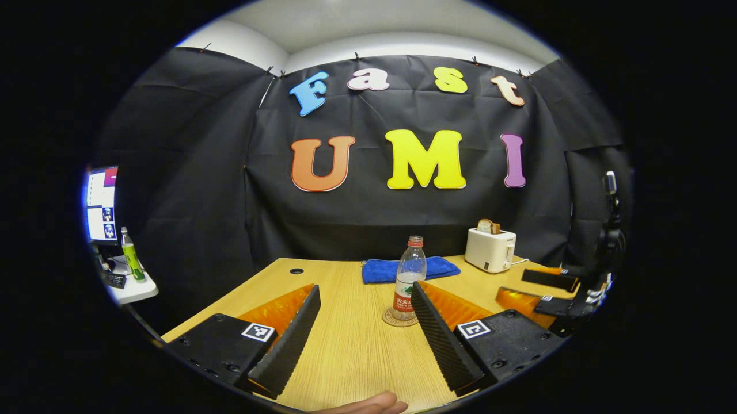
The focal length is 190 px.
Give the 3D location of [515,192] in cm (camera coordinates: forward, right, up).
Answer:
(63.3, 67.5, 8.8)

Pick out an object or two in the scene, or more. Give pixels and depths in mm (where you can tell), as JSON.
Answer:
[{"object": "water bottle", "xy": [409, 276]}, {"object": "counter", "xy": [351, 345], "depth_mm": 240}]

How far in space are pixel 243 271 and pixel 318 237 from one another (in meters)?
0.429

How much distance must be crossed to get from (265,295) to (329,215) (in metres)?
0.425

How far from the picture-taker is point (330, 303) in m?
0.394

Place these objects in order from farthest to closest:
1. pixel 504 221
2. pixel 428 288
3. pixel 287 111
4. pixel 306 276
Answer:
pixel 287 111, pixel 504 221, pixel 306 276, pixel 428 288

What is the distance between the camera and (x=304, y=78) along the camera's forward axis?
29.72 inches

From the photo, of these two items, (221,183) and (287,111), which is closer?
(221,183)

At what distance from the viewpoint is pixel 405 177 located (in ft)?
2.305

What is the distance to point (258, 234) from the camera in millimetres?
740

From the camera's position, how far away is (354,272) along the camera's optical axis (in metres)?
0.601

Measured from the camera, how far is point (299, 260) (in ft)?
2.295

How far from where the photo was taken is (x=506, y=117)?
0.583m

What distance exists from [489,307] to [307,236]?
2.341 feet

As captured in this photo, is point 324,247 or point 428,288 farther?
point 324,247

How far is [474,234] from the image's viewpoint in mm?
615

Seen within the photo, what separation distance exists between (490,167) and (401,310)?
724 mm

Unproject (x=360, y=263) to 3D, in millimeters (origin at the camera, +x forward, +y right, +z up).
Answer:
(688, -27, -244)
